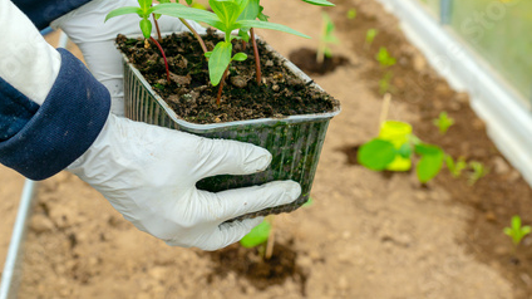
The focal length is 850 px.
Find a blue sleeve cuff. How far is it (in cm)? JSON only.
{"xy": [58, 125], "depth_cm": 61.1}
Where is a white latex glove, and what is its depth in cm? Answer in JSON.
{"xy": [172, 180], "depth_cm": 66.1}
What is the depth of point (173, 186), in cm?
66.4
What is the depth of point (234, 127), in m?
0.632
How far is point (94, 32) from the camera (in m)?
0.802
